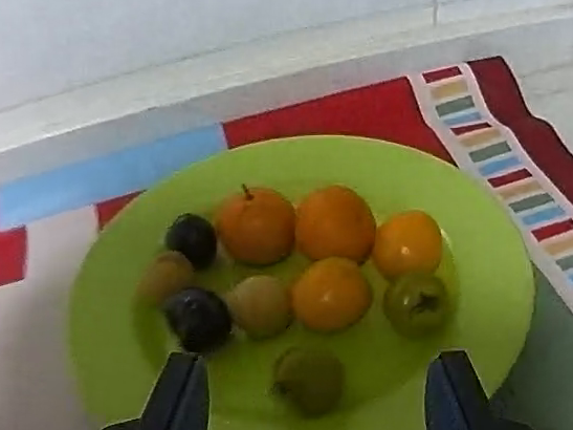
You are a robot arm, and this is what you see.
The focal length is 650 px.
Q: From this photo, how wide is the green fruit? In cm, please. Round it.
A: around 3 centimeters
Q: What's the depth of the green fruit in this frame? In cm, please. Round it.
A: around 25 centimeters
